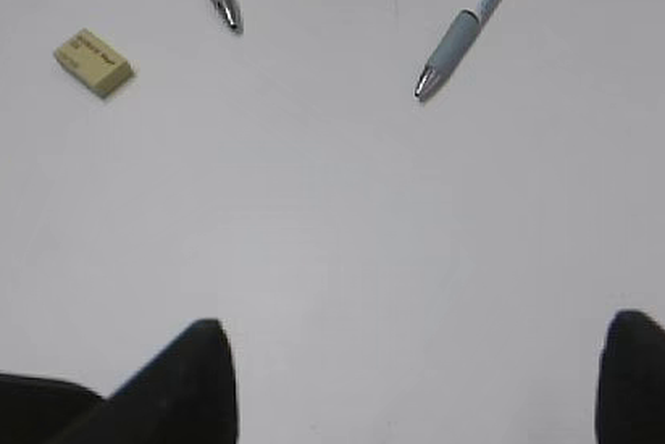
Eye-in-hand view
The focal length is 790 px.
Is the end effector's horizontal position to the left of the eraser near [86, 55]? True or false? False.
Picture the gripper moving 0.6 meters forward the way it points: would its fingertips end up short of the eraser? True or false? False.
